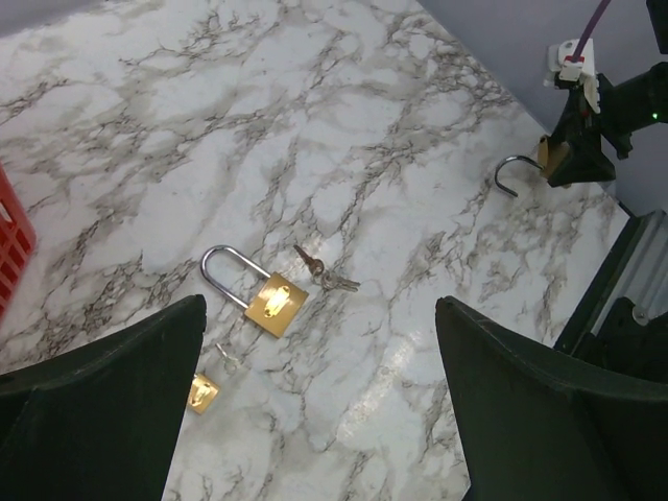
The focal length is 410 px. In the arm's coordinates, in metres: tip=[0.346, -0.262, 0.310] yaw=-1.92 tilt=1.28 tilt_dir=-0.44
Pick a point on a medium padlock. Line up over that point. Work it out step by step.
Medium padlock: pixel (275, 307)
Spot straight below the gripper: (244, 381)
Offset right in the picture: about 0.024 m
Offset up in the picture: about 0.074 m
Picture right, in the arm's axes = (cos(yaw), sin(yaw)) = (cos(-1.92), sin(-1.92)) = (-0.342, -0.940)
Picture up, in the arm's axes = (-sin(yaw), cos(yaw)) = (0.940, -0.342)
Move = offset right * picture right + offset up * picture up = 0.024 * (-0.342, -0.940) + 0.074 * (0.940, -0.342) = (0.061, -0.048) m
New position = tip + move = (0.346, -0.262) + (0.061, -0.048) = (0.407, -0.310) m
Length of the move = sqrt(0.061^2 + (-0.048)^2) = 0.078 m
Lined up before moving (within 0.02 m)? 0.078 >= 0.02, so no
